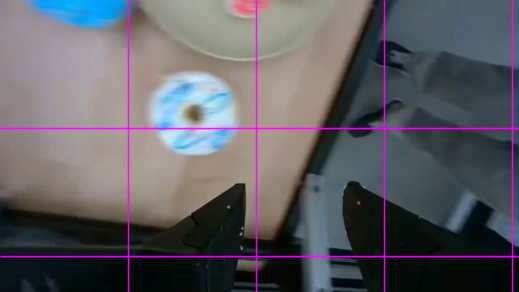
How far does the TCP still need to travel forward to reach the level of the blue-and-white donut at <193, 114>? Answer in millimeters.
roughly 150 millimeters
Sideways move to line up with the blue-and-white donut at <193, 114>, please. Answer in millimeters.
76 millimeters left
